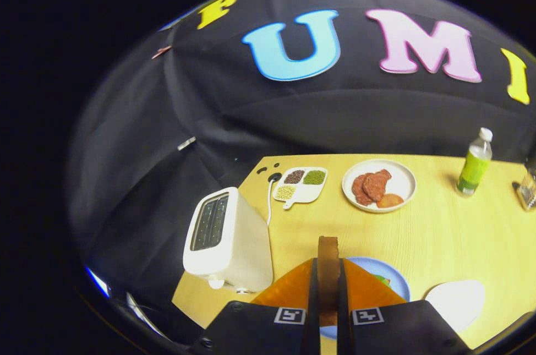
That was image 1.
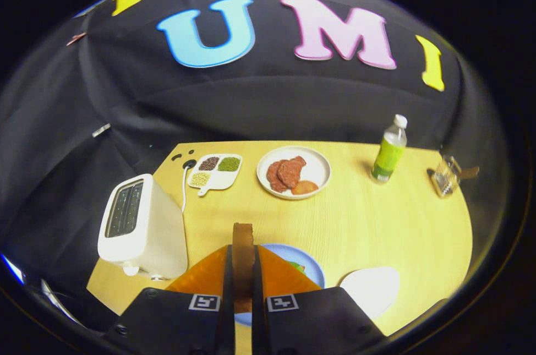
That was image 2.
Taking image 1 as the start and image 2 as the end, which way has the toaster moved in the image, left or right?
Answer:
left
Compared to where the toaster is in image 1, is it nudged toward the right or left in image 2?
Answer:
left
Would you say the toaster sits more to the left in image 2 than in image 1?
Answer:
yes
